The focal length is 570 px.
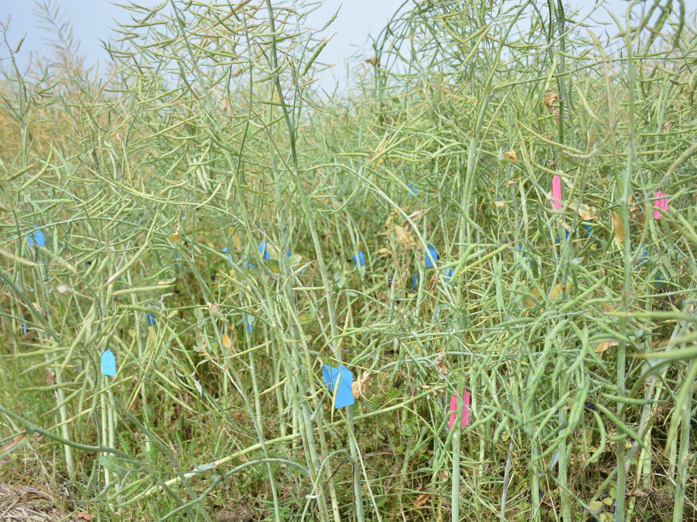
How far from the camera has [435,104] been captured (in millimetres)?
1550

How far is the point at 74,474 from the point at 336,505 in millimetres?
693

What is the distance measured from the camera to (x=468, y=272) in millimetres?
1222

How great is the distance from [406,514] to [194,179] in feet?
2.72

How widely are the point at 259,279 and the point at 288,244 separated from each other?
222 millimetres

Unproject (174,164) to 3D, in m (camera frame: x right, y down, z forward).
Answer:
(-0.35, -0.19, 1.14)

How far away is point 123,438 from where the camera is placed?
134 centimetres

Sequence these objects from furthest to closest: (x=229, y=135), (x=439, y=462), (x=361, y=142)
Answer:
(x=361, y=142), (x=229, y=135), (x=439, y=462)

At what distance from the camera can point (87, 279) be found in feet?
3.47

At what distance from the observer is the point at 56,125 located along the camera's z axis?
1.99 metres

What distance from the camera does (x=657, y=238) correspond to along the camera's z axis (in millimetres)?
1022

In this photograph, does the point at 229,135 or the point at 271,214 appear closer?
the point at 229,135

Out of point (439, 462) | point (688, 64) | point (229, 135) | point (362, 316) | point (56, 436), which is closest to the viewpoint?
point (56, 436)

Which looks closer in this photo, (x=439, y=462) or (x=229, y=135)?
(x=439, y=462)

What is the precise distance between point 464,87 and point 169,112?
0.79m

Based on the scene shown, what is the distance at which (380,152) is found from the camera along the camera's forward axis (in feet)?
3.25

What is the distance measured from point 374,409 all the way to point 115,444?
693mm

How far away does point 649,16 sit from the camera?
59 cm

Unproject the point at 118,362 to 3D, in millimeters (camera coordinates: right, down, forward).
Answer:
(-624, 277, 1554)

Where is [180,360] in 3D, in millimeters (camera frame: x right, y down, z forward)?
(-472, 280, 1604)

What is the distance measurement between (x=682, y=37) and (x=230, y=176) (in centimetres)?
87

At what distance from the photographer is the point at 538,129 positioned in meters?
1.27

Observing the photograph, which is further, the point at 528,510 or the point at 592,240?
the point at 592,240
